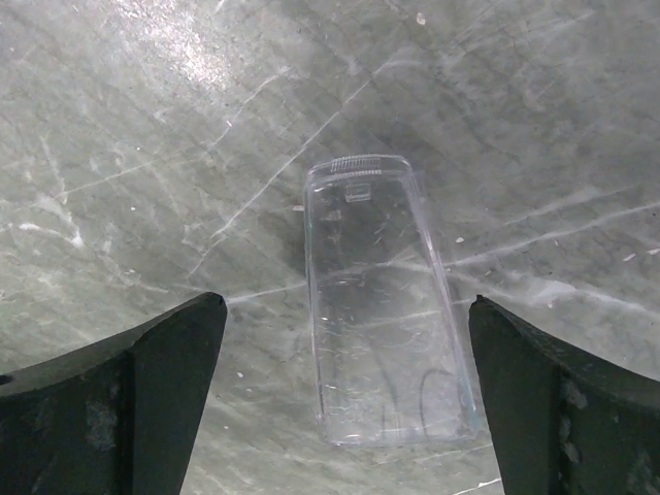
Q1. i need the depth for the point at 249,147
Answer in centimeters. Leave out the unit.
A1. 15.8

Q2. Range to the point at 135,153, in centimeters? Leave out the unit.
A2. 16.4

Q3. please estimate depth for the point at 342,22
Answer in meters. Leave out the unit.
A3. 0.133

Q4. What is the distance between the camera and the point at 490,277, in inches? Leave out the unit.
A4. 6.9

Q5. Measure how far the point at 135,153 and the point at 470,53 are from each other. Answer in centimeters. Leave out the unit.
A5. 11.9

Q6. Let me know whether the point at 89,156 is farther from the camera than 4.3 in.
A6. yes

